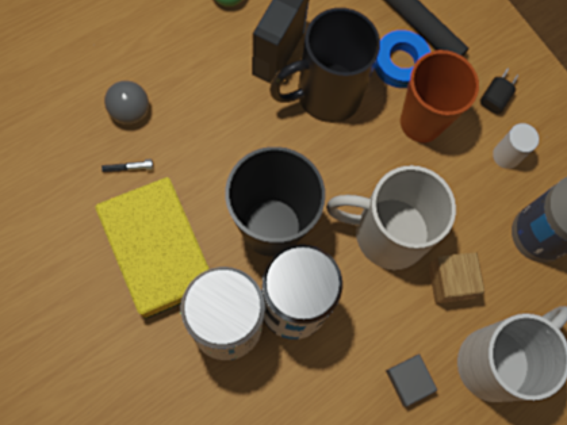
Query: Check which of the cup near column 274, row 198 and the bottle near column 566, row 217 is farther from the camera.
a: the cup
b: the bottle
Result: a
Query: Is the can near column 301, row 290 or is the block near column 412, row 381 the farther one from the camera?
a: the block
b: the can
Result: a
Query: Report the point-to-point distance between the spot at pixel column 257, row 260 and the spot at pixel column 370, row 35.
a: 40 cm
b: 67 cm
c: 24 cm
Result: c
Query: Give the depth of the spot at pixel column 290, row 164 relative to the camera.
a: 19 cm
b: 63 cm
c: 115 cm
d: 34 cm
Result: b
